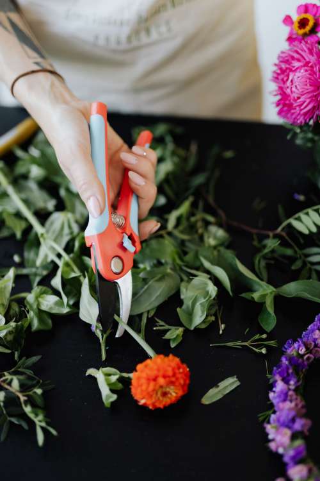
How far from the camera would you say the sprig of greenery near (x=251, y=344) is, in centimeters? 57.5
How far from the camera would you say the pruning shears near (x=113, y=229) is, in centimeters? 56.8
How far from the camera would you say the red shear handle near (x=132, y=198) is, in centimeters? 62.0
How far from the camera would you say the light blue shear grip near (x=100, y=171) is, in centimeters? 58.4
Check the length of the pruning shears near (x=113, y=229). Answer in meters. 0.181
